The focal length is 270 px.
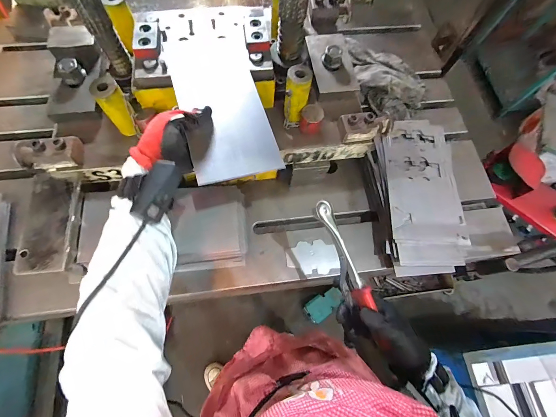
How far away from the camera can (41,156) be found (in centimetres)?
43.3

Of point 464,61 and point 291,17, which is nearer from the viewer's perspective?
point 291,17

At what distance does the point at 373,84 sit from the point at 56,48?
0.673 metres

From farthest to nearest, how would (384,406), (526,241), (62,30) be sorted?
(526,241), (62,30), (384,406)

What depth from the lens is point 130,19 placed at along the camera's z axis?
19.83 inches

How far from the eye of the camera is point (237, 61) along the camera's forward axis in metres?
0.449

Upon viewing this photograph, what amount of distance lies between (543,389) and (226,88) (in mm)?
1521

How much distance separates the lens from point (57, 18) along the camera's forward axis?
1.763 feet

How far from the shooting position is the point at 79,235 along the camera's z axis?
17.55 inches

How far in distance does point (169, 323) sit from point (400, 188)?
1216 millimetres

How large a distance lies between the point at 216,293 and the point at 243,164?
0.869ft

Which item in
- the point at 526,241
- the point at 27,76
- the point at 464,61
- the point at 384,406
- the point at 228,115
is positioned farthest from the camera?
the point at 464,61

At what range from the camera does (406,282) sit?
0.828 meters

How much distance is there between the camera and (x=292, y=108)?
0.483 metres

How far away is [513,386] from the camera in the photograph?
1.047 meters

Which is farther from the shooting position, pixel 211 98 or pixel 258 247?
pixel 258 247

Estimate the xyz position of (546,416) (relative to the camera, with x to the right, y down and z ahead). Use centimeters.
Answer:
(99.3, 77.0, 101.3)

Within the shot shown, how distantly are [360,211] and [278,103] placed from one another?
291 millimetres

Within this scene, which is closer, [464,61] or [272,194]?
[272,194]

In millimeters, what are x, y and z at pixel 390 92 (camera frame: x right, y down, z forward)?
(272, -281, 663)

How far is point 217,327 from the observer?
1.358 metres

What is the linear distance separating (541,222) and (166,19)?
1.205 metres

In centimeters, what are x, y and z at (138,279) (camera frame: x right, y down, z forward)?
(-15.3, 7.8, 30.0)
